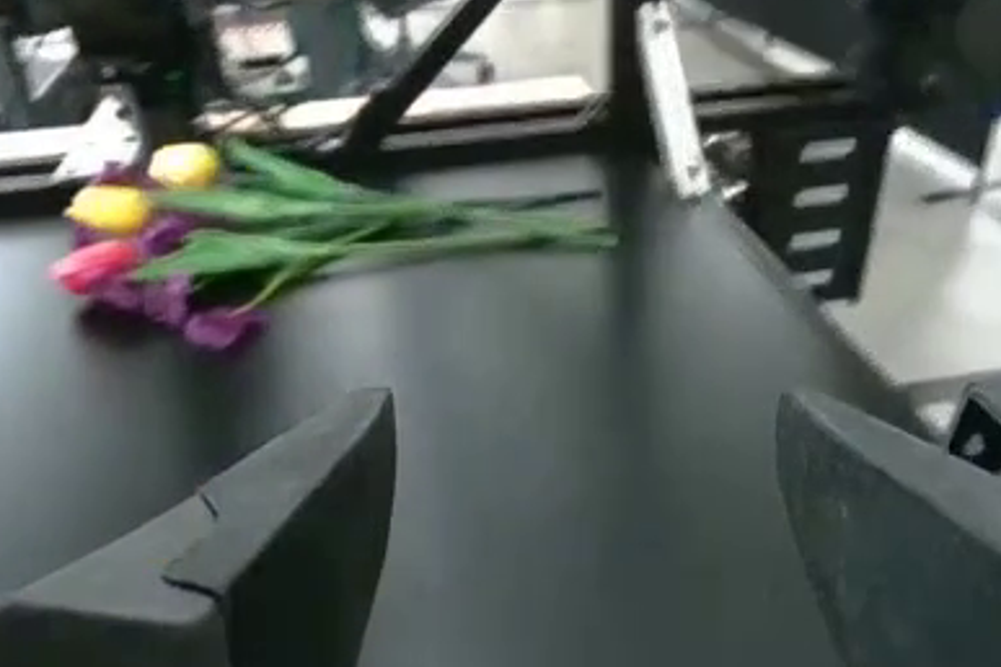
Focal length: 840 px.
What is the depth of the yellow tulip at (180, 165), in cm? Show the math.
Actual size ≈ 4.4 cm
Endpoints: (151, 165), (218, 165)
Size in pixels = 218 - 151 = 67 px
Distance = focal length * actual size / size in pixels = 840 * 4.4 / 67 = 55.2 cm
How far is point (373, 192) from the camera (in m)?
0.622
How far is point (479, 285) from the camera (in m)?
0.506
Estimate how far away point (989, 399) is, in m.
0.313
